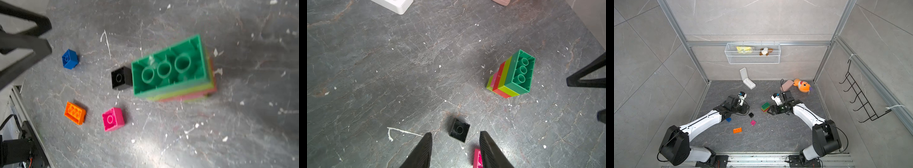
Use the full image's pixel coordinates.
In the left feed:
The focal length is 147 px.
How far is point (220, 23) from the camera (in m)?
0.195
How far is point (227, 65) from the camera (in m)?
0.187
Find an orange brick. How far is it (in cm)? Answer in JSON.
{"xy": [74, 113], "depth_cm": 33.0}
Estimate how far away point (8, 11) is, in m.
0.161
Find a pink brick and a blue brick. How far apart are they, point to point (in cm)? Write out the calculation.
Pink brick: at (113, 118), depth: about 25.4 cm
Blue brick: at (70, 59), depth: about 34.2 cm
Difference across the image: about 17.2 cm
Depth difference = 34.2 - 25.4 = 8.8 cm
Straight-line distance = sqrt(difference across the image^2 + depth difference^2) = sqrt(17.2^2 + 8.8^2) = 19.3 cm
